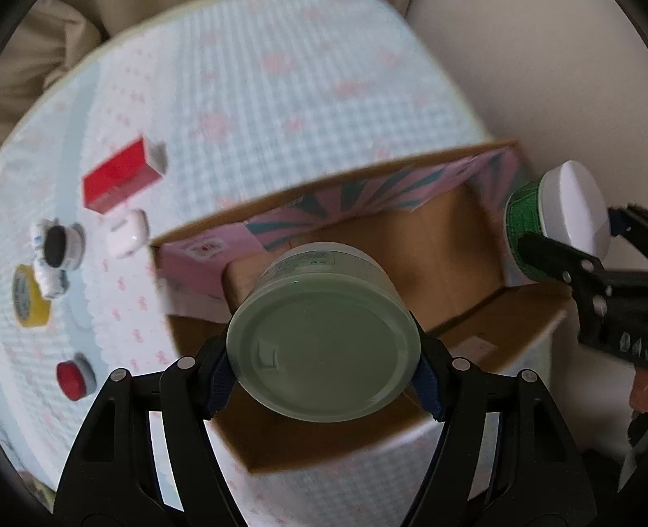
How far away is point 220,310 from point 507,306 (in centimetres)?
29.8

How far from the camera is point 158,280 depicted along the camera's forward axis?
0.141 m

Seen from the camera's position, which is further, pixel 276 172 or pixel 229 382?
pixel 276 172

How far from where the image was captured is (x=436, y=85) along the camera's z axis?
284mm

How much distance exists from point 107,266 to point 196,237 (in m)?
0.197

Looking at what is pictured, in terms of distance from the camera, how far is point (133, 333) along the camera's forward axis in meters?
0.229

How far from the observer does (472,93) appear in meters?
0.301

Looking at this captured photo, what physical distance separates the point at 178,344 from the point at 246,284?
0.351ft

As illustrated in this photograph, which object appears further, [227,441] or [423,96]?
[423,96]

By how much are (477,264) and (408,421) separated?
0.201 m

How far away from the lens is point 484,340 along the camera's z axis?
7.60 inches

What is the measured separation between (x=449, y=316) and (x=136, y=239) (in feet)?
1.205

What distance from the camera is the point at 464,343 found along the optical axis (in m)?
0.206

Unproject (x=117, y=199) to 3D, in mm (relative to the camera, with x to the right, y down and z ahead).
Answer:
(-253, -75, 226)

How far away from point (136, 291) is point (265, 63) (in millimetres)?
342

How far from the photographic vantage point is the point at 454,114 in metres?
0.282

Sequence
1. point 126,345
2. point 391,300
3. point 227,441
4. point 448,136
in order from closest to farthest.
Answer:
point 391,300 → point 227,441 → point 126,345 → point 448,136

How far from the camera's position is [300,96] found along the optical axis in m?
0.265

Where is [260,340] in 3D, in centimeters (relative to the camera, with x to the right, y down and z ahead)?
(-2.3, 2.8, 8.6)

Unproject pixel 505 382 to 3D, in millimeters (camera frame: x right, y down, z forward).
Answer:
(65, 43, 66)

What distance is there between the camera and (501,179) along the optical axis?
211 millimetres

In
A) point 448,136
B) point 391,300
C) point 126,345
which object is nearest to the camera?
point 391,300

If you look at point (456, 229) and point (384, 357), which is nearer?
point (384, 357)
